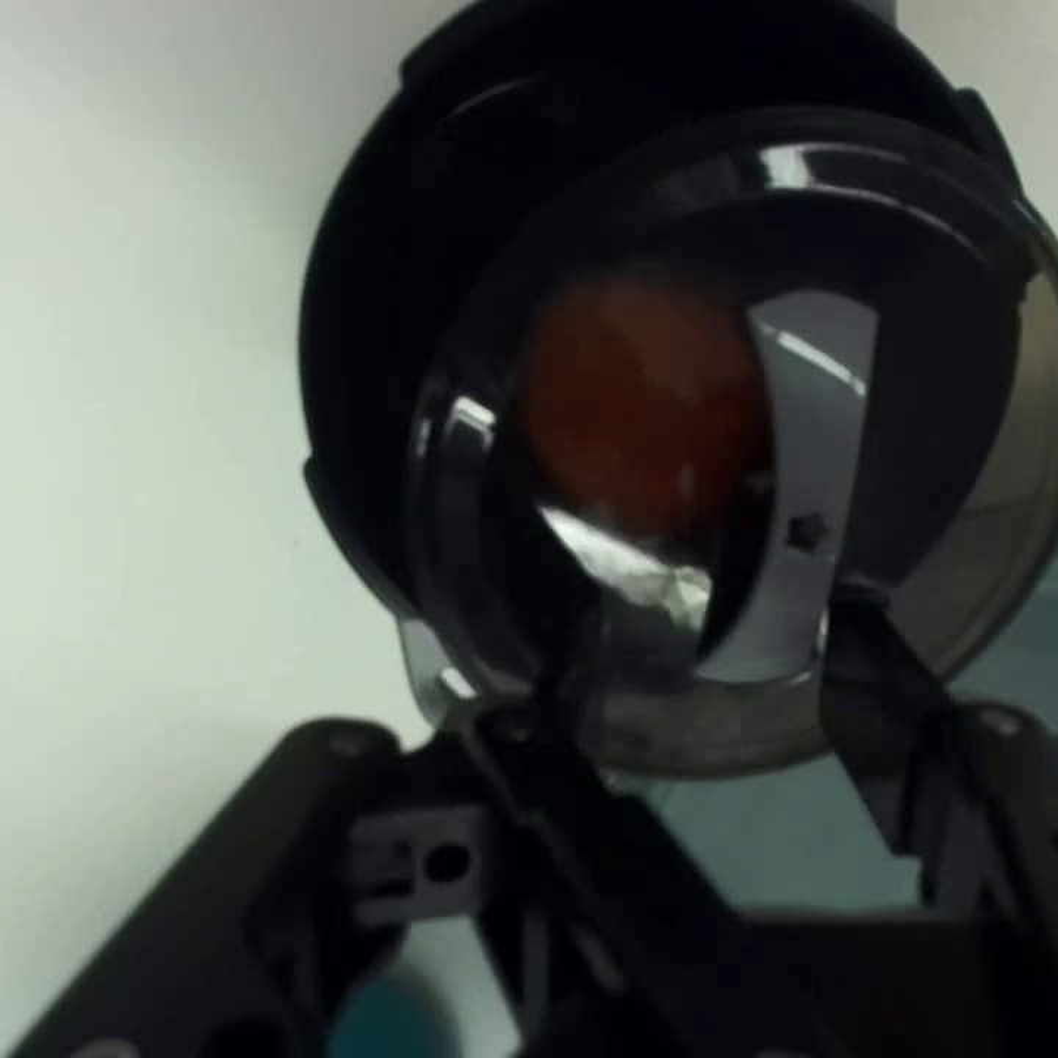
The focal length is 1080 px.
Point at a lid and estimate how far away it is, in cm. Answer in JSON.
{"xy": [757, 406], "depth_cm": 14.8}
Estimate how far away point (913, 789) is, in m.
0.12
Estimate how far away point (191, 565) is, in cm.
25.9
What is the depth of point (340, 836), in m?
0.10
